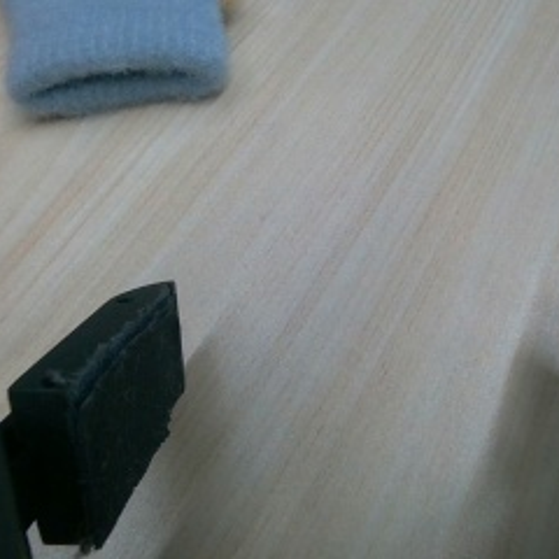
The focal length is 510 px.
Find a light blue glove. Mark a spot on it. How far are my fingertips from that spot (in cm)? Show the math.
Where the fingertips would meet: pixel (381, 313), depth ≈ 11.4 cm
Light blue glove: pixel (105, 54), depth ≈ 12.5 cm
Forward = object depth − fingertip depth = 12.5 − 11.4 = 1.1 cm
Right of the fingertips ≈ -6.7 cm
Down from the fingertips ≈ -6.3 cm
Total distance = √(forward² + right² + down²) = √(1.1² + (-6.7)² + (-6.3)²) = 9.3 cm
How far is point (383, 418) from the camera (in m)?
0.101
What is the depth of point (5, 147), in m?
0.133
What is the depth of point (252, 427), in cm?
10.0
